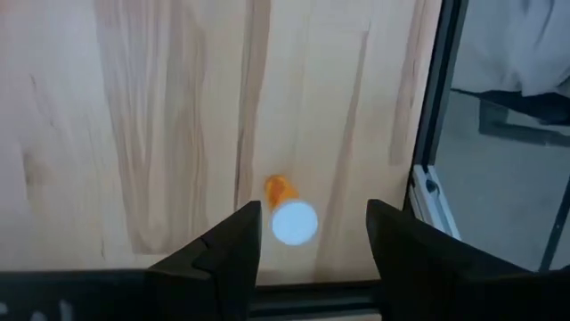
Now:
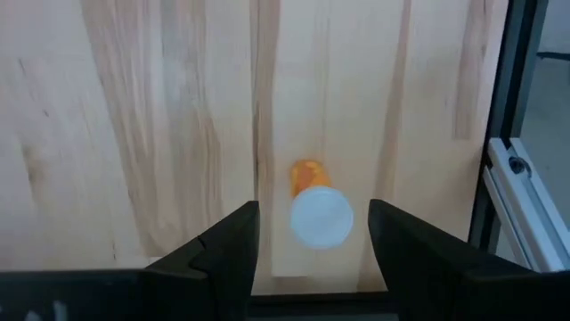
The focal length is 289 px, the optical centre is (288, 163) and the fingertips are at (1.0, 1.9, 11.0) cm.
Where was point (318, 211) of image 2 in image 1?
[293, 217]
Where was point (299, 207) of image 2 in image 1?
[278, 212]
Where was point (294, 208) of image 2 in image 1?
[274, 212]
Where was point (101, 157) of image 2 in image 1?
[100, 164]
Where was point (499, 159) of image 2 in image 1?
[419, 181]
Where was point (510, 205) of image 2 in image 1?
[425, 216]
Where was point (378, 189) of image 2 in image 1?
[332, 201]
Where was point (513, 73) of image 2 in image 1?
[431, 119]
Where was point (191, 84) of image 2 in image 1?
[189, 109]
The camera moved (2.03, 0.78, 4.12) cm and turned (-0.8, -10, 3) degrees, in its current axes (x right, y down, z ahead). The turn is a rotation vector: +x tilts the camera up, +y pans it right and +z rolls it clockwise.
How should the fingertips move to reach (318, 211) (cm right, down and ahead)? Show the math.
Match in image 1: (293, 217)
Lens distortion: small
With the camera's turn undone = (293, 217) rotated by (0.8, 10, -3) degrees = (347, 212)
Shift in x = 347 - 318 = 29 px
Pixels from centre = 347 - 288 = 59 px
Depth = (focal length * move right - pixels from centre * move ahead) / shift = (289 * 2.03 - 59 * 4.12) / 29 = (586.67 - 243.08) / 29 = 343.59 / 29 = 11.8 cm
Right of the camera = (x - centre x) * depth / focal length = (318 - 288) * 11.8 / 289 = 1.2 cm
Down from the camera = (y - centre y) * depth / focal length = (211 - 163) * 11.8 / 289 = 2.0 cm
Offset = (right, down, depth) - fingertips = (1.2, 2.0, 11.8) - (1.0, 1.9, 11.0) = (0.2, 0.1, 0.8) cm
Between the fingers? maybe
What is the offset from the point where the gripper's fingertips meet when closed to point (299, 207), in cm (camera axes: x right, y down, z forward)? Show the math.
Match in image 1: (278, 212)
Lens distortion: small
With the camera's turn undone = (278, 212) rotated by (0.8, 10, -3) degrees = (331, 207)
Shift in x = 331 - 299 = 32 px
Pixels from centre = 331 - 288 = 43 px
Depth = (focal length * move right - pixels from centre * move ahead) / shift = (289 * 2.03 - 43 * 4.12) / 32 = (586.67 - 177.16) / 32 = 409.51 / 32 = 12.8 cm
Right of the camera = (x - centre x) * depth / focal length = (299 - 288) * 12.8 / 289 = 0.5 cm
Down from the camera = (y - centre y) * depth / focal length = (207 - 163) * 12.8 / 289 = 1.9 cm
Offset = (right, down, depth) - fingertips = (0.5, 1.9, 12.8) - (1.0, 1.9, 11.0) = (-0.5, 0.0, 1.8) cm
Between the fingers? no
